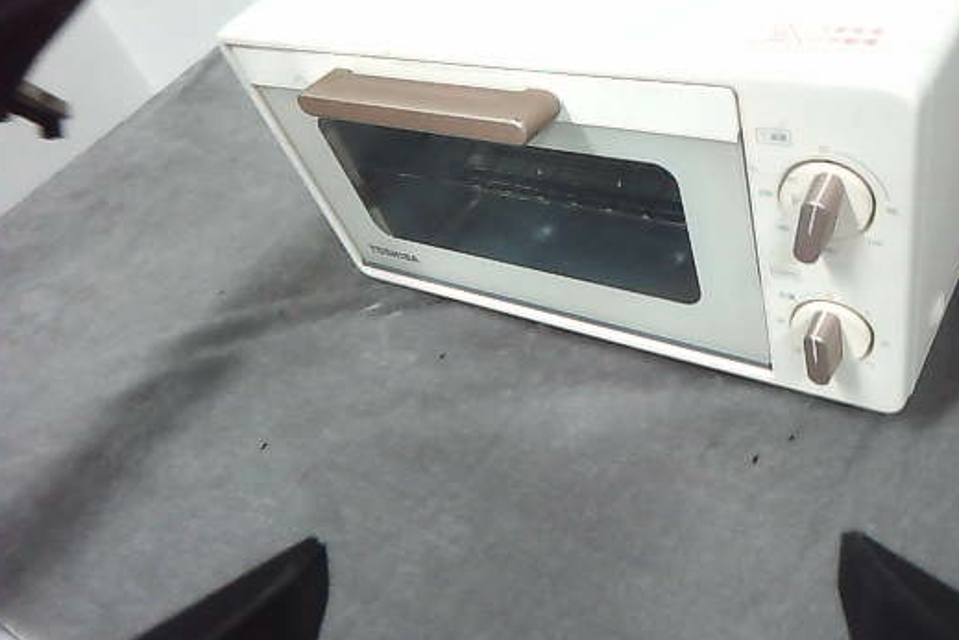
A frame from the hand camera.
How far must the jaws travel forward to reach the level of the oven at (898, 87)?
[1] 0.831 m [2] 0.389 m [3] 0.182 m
[3]
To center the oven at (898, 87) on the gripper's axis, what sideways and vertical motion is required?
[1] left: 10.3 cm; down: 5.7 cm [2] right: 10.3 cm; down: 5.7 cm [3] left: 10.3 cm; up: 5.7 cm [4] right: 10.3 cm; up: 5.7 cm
[4]
